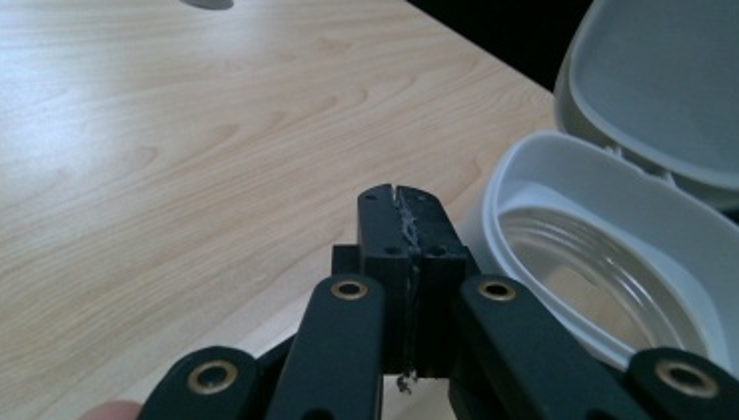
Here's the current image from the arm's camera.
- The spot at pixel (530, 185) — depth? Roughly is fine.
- 174 mm.
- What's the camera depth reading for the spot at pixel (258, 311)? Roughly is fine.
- 173 mm.
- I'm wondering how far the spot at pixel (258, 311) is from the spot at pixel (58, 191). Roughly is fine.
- 102 mm.
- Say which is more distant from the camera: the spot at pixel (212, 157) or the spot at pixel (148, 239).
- The spot at pixel (212, 157).
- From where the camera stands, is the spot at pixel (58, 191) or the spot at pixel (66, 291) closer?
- The spot at pixel (66, 291).
